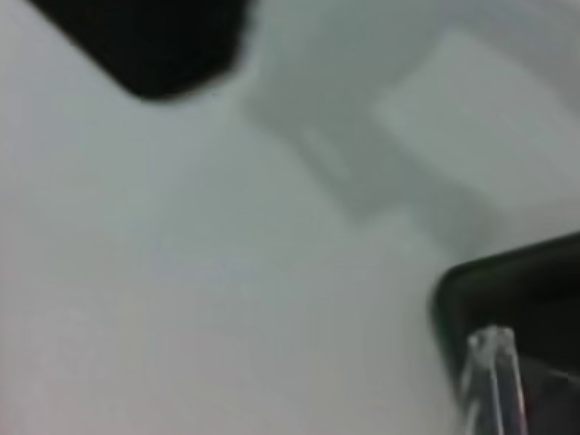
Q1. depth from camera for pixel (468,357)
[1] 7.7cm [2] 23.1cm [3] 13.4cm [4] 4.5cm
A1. [2] 23.1cm

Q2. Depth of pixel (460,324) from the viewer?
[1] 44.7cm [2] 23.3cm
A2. [2] 23.3cm

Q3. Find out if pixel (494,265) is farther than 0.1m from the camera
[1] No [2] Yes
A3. [2] Yes

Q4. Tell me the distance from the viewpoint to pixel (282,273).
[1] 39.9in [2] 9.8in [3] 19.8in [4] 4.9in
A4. [2] 9.8in

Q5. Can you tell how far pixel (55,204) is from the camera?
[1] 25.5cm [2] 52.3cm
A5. [1] 25.5cm

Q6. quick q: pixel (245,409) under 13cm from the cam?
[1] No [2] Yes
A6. [1] No

